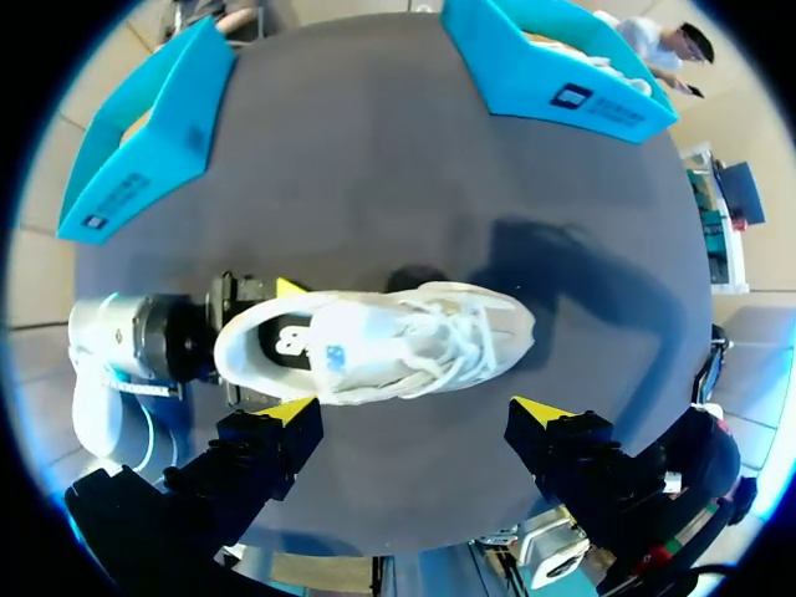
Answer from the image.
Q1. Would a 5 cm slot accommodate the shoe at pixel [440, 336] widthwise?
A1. no

